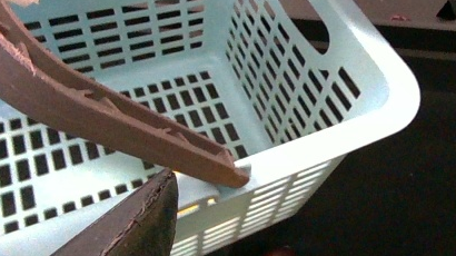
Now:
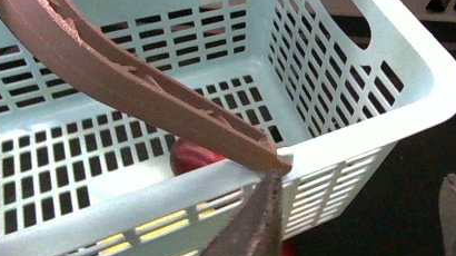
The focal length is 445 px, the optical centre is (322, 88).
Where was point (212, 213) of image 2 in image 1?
hidden
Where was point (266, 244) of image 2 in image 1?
on the gripper
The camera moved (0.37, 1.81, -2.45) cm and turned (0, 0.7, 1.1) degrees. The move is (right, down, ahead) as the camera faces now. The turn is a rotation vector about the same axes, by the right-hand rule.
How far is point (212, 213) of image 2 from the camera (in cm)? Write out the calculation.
Same point in image 1: hidden, so can't triangulate
Estimated depth ~ 24.0 cm
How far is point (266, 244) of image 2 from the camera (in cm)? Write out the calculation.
Same point in image 1: it moves with the camera, so can't triangulate
Estimated depth ~ 8.4 cm
